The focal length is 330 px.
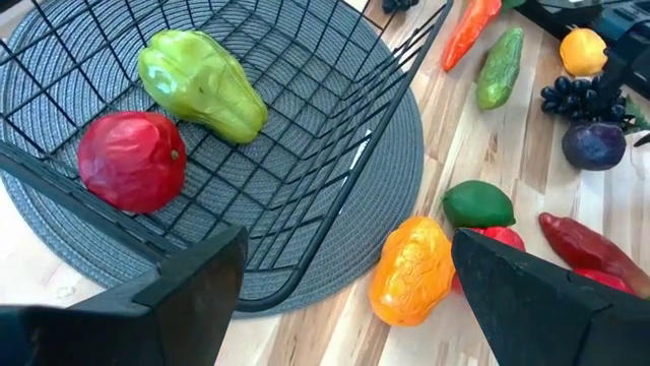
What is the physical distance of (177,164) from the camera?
0.736ft

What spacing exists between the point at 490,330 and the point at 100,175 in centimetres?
21.6

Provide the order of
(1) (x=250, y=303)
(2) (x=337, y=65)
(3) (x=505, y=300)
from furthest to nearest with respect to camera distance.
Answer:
(2) (x=337, y=65) → (1) (x=250, y=303) → (3) (x=505, y=300)

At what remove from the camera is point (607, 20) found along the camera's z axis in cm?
47.7

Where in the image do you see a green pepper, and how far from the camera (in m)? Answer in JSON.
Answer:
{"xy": [199, 83], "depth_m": 0.238}

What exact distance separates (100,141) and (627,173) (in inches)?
23.76

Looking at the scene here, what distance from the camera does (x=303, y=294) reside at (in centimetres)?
25.8

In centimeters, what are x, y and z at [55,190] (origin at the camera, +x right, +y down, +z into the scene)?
(-10.3, 0.2, 12.3)

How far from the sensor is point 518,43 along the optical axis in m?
0.422

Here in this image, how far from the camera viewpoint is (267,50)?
33.1 cm

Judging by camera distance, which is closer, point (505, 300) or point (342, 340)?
point (505, 300)

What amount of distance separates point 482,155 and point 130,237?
1.173 feet

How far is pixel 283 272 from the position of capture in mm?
259

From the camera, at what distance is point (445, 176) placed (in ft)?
1.130

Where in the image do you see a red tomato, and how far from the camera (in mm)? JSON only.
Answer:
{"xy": [133, 161], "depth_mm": 200}

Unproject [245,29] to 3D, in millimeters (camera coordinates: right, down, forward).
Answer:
(-83, -158, 332)

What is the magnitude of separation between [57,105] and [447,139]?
35.5 cm

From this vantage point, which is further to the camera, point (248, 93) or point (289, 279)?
point (248, 93)

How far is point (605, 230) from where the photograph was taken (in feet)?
1.287
